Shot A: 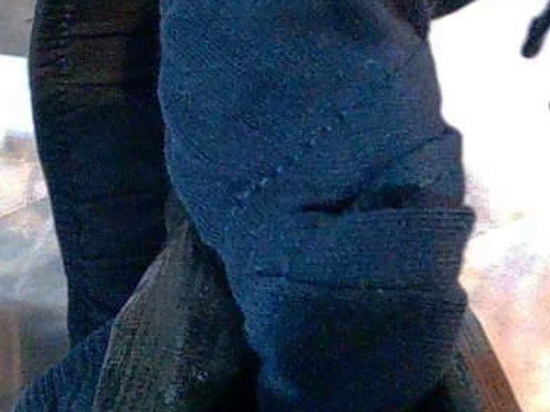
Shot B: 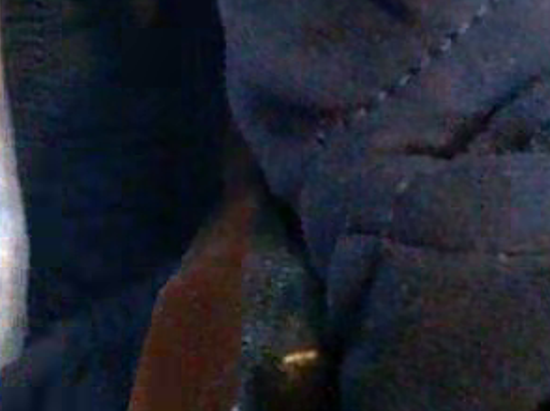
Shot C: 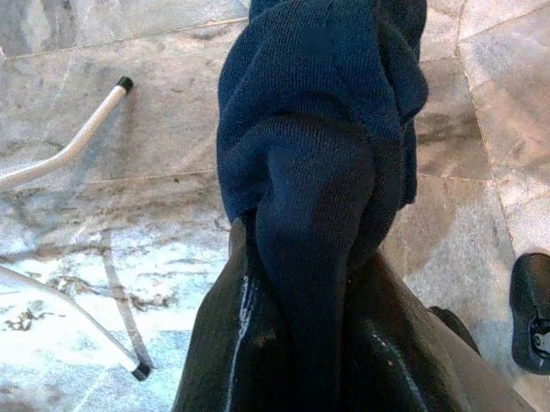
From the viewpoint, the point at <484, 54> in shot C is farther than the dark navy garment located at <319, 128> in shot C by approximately 55.5 cm.
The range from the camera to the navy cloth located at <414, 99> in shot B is 6.0 cm.
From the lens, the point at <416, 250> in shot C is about 60.8 cm away.
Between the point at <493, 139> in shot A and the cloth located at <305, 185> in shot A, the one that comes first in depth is the cloth located at <305, 185> in shot A.
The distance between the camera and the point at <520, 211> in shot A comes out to 77.5 cm.
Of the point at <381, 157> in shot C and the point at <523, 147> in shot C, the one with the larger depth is the point at <523, 147> in shot C.
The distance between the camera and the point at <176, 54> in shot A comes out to 6.7 cm.
